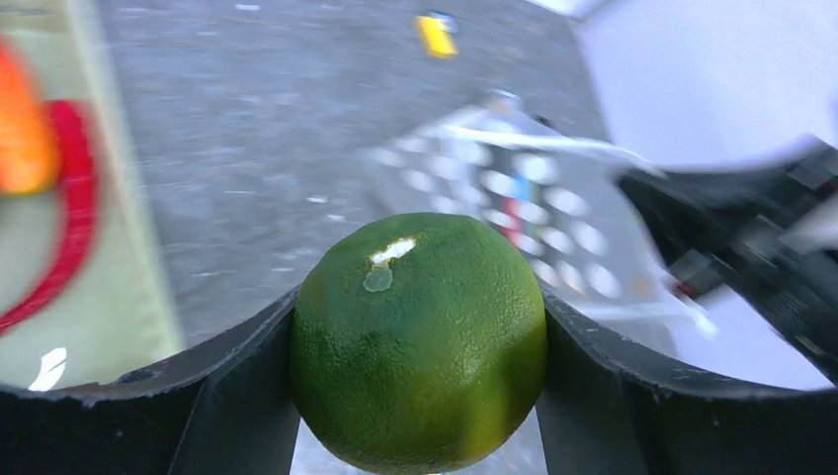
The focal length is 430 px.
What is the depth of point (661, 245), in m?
0.283
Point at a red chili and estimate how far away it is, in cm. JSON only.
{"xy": [68, 228], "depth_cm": 27.5}
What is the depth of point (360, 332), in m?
0.096
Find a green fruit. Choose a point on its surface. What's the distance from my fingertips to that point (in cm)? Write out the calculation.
Where the fingertips would meet: pixel (420, 292), depth ≈ 14.9 cm
Green fruit: pixel (419, 341), depth ≈ 9.4 cm
Forward = object depth − fingertip depth = 9.4 − 14.9 = -5.5 cm
Right of the fingertips ≈ 0.1 cm
Down from the fingertips ≈ 0.4 cm
Distance = √(forward² + right² + down²) = √((-5.5)² + 0.1² + 0.4²) = 5.5 cm
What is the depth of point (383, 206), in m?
0.449
